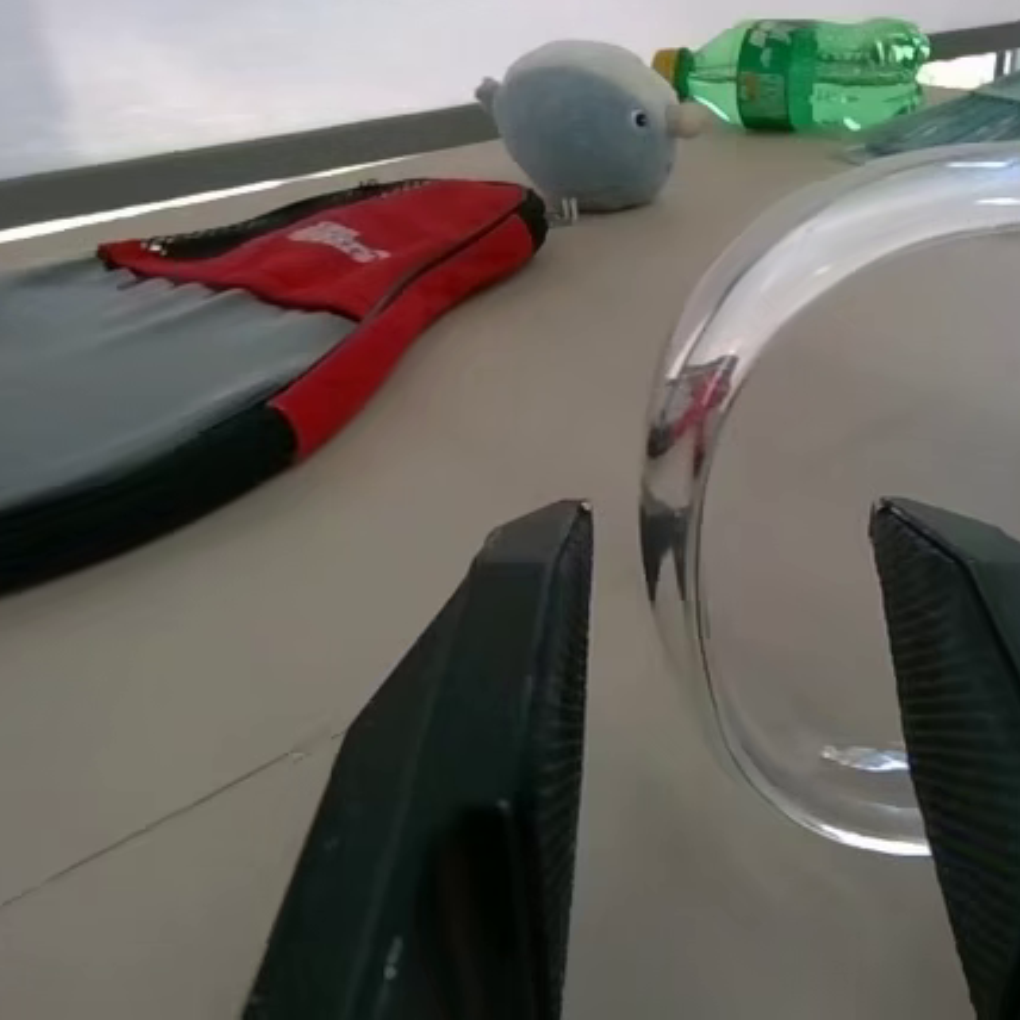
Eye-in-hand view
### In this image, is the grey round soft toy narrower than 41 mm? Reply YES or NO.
NO

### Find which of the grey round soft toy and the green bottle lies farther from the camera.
The green bottle

